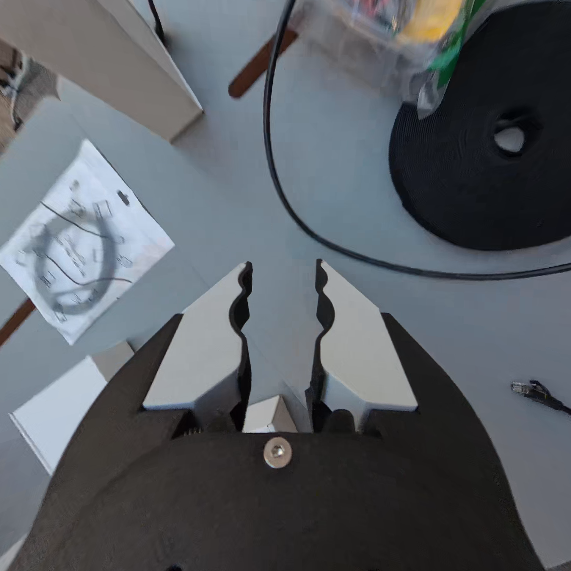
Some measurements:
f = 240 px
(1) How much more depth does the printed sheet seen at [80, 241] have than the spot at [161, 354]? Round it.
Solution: about 23 cm
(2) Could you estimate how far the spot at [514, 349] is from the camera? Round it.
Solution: about 23 cm
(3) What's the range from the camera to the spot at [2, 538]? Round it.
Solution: about 42 cm
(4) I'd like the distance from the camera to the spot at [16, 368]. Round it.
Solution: about 36 cm
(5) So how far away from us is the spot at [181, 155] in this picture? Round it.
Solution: about 27 cm
